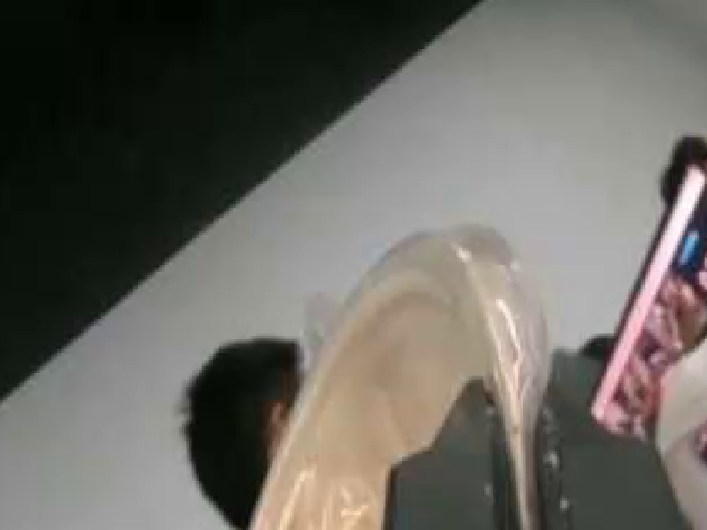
Identify whichever of the spot at [49, 470] and the spot at [51, 178] lies farther from the camera.
1) the spot at [49, 470] 2) the spot at [51, 178]

2

From the camera, how far is the spot at [41, 527]?
1) 2.20 m 2) 1.01 m 3) 1.49 m 4) 3.25 m

4

Report the depth value at the spot at [340, 132].
1) 4.88 m 2) 10.37 m 3) 2.29 m

1

Next, the distance between the spot at [51, 178] and the spot at [39, 259].
1) 1.23 m 2) 0.20 m 3) 0.67 m 4) 0.37 m

4

the depth at the spot at [286, 201]?
1) 8.27 m 2) 4.51 m

2

